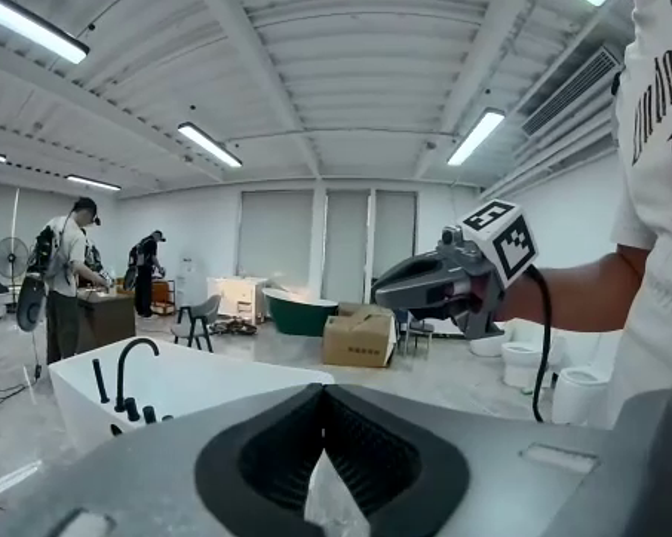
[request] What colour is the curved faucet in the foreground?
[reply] The faucet is black.
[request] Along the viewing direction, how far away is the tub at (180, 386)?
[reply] 0.84 m
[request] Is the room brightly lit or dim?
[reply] It is brightly lit, with long tube-like lights on the ceiling.
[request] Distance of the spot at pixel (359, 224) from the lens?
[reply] 4.13 m
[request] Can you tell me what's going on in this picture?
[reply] A wide-angle view shows a white room with bathtubs, toilets and a cardboard box, where two people stand working on the left and an arm with a grey gripper device reaches in from the right.
